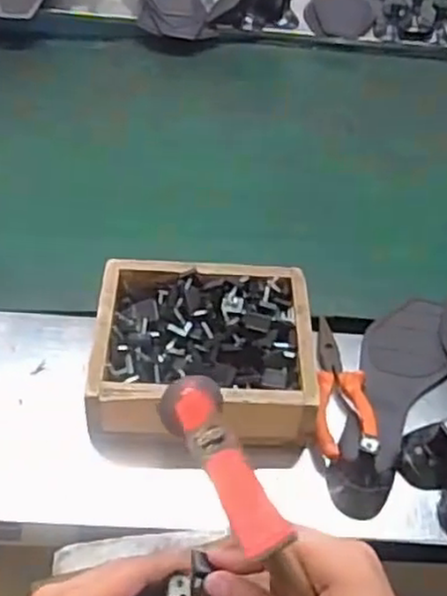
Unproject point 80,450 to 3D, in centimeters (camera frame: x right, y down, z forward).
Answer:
(-11.7, 12.3, 57.2)

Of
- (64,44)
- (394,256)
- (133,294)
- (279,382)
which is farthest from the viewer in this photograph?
(64,44)

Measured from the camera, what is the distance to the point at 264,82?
105.7 cm

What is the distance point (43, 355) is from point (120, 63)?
1.837ft

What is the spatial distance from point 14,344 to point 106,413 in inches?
4.83

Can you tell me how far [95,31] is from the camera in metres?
1.00

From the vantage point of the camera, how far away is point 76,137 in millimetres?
847

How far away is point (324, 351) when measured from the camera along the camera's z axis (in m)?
0.63

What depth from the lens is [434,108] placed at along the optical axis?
1.05 m

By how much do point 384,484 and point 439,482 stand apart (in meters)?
0.04

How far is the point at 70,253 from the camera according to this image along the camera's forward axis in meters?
0.77

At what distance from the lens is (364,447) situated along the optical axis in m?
0.52

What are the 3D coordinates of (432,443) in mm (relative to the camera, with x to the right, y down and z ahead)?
(168, 116, 558)

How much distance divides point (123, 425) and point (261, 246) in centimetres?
32.1

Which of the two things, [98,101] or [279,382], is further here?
[98,101]

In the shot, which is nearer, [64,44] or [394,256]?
[394,256]

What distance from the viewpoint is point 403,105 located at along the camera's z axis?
3.469ft

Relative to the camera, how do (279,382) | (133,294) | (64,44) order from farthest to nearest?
(64,44)
(133,294)
(279,382)

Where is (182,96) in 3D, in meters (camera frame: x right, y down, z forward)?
(-0.064, -0.314, 1.043)

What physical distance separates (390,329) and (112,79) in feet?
1.93

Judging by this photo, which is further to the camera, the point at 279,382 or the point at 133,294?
the point at 133,294

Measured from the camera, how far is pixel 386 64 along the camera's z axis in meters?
1.04

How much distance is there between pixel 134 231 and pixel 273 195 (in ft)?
0.57
